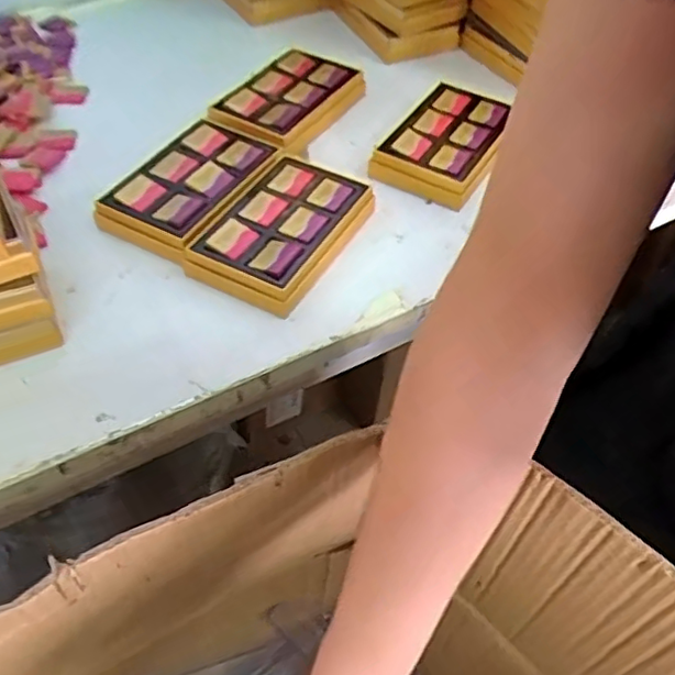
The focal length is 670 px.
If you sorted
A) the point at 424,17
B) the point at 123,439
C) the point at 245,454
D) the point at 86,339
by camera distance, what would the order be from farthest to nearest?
the point at 245,454
the point at 424,17
the point at 86,339
the point at 123,439

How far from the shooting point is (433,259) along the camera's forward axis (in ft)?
2.03

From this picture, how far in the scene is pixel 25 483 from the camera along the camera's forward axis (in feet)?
1.55

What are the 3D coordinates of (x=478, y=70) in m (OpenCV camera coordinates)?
(0.192, -0.363, 0.908)

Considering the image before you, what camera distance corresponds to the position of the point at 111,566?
35.0cm

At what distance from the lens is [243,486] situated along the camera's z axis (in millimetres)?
368

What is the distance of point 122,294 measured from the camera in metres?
0.59

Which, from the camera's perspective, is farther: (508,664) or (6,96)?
(6,96)

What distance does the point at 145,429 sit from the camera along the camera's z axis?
19.74 inches

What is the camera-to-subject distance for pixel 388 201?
26.45 inches

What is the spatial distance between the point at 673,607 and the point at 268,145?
52.4 cm

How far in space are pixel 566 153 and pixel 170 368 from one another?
36.0 centimetres

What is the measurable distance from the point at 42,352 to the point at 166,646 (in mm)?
255

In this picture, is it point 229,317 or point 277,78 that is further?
point 277,78

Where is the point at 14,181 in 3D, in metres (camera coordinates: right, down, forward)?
(-0.329, -0.158, 0.682)

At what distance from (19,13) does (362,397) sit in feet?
2.61

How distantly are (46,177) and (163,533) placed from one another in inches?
19.28

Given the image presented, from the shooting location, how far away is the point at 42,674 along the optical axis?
0.41m

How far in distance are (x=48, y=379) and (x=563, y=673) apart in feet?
1.44

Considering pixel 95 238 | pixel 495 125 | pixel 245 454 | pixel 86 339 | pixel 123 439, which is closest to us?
pixel 123 439

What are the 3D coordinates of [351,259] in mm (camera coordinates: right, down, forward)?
(13, -73, 628)

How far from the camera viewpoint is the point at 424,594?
1.088 ft
